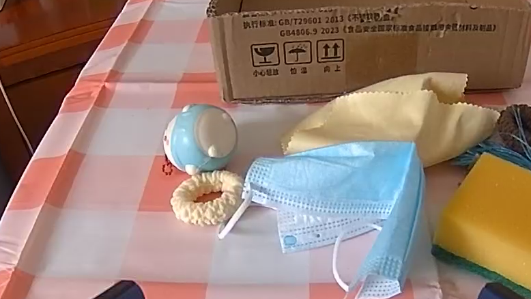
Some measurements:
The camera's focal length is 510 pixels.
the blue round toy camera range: 30.6 cm
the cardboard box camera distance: 34.9 cm
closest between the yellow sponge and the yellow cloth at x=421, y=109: the yellow sponge
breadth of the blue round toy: 4.4 cm
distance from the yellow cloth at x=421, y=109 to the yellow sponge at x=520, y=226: 10.0 cm
